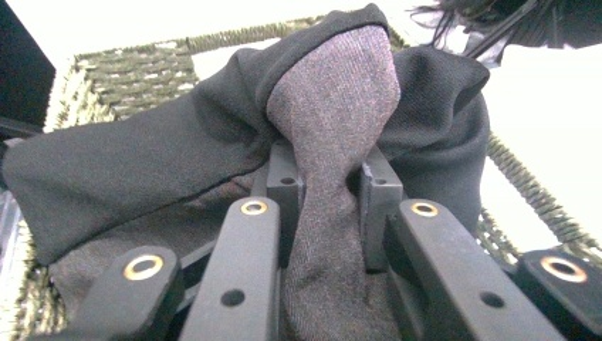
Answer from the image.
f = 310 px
| straight-line distance pixel (371, 237) to the dark garment at pixel (334, 107) | 40 millimetres. |
| distant one of pixel (146, 135), pixel (314, 316) | Pixel (146, 135). |
| pixel (318, 264) depth value | 84 millimetres. |
| spatial distance pixel (286, 33) to pixel (314, 316) | 244 millimetres. |
| pixel (318, 264) ↔ pixel (40, 206) distance | 118 millimetres. |
